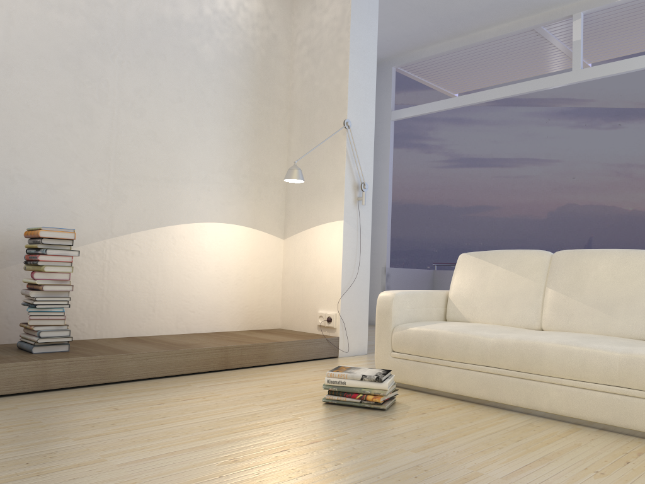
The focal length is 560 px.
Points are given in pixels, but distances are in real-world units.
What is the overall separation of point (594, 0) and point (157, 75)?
448cm

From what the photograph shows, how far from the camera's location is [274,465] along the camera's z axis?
189 centimetres

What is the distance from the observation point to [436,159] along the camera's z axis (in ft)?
35.4

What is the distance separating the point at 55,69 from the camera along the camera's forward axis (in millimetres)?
3578

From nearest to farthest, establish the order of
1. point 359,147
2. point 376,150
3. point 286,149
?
1. point 359,147
2. point 286,149
3. point 376,150

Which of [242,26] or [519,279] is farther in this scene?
[242,26]

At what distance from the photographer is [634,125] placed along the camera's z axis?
34.5 ft

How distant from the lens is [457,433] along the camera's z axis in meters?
2.37

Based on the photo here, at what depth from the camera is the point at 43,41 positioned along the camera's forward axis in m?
3.53

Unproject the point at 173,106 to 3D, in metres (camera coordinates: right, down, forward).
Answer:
(-1.12, -1.01, 4.18)

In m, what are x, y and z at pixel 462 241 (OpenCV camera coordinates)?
(2.66, -0.01, 10.65)

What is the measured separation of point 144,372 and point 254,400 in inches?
31.0

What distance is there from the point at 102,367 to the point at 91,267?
91 cm

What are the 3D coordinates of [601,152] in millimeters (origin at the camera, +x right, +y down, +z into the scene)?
(5275, -1695, 10547)

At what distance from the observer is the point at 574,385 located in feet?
8.51

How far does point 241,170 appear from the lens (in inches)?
182

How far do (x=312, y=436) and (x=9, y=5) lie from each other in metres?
3.11

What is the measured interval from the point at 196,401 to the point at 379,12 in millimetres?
4964

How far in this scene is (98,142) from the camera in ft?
12.4

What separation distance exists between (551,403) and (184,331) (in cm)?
264

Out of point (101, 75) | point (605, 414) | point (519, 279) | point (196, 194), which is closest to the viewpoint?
point (605, 414)

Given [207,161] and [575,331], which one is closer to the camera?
[575,331]

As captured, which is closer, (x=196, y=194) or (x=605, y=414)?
(x=605, y=414)
